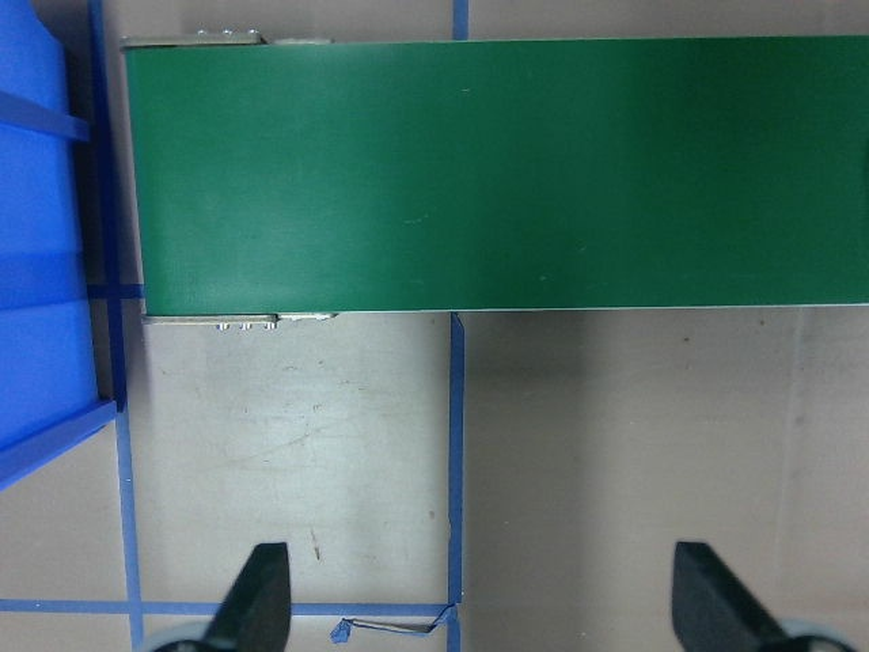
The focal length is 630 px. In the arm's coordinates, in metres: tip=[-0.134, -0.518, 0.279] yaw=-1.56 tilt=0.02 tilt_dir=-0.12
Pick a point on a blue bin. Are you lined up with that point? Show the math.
Blue bin: pixel (52, 408)
Where the gripper would land: (458, 371)
Error right in the image: about -0.253 m
Error up in the image: about -0.008 m
Image right, in the arm's axes = (cos(yaw), sin(yaw)) = (cos(-1.56), sin(-1.56)) = (0.011, -1.000)
Image up, in the arm's axes = (-sin(yaw), cos(yaw)) = (1.000, 0.011)
Move = error right * image right + error up * image up = -0.253 * (0.011, -1.000) + (-0.008) * (1.000, 0.011) = (-0.011, 0.253) m
New position = tip + move = (-0.134, -0.518) + (-0.011, 0.253) = (-0.145, -0.265) m
Distance to move = sqrt((-0.011)^2 + 0.253^2) = 0.253 m
Lined up (within 0.02 m)? 0.253 >= 0.02, so no
